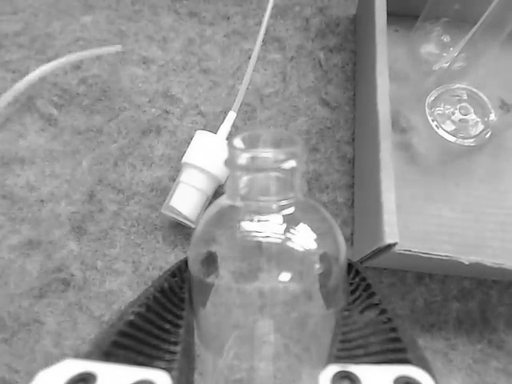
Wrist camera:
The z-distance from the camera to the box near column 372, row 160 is 14.7 cm.
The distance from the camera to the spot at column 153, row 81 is 19.5 cm.
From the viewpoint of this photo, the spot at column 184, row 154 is 18.0 cm away.
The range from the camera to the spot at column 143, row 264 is 16.2 cm.
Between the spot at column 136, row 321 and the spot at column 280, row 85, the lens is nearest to the spot at column 136, row 321.
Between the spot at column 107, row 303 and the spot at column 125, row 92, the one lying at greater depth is the spot at column 125, row 92.
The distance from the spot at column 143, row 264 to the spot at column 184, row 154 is 5.6 cm.
